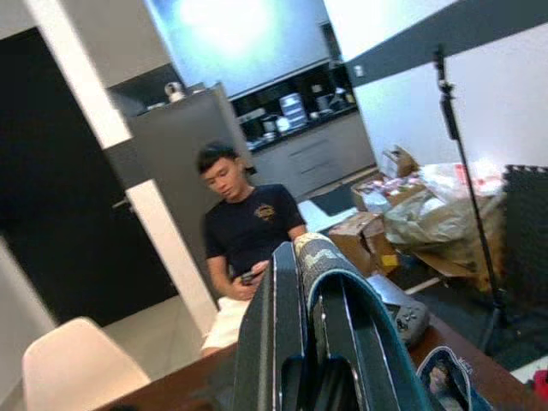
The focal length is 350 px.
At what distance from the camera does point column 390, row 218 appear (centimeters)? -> The camera is 169.4 cm from point column 390, row 218.
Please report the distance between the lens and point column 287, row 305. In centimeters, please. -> That's 7.4 cm.
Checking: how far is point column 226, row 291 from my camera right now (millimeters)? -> The camera is 1308 mm from point column 226, row 291.
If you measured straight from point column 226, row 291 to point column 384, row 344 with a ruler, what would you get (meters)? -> My estimate is 1.290 m.
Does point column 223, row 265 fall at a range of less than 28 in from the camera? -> no
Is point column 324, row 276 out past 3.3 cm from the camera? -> yes
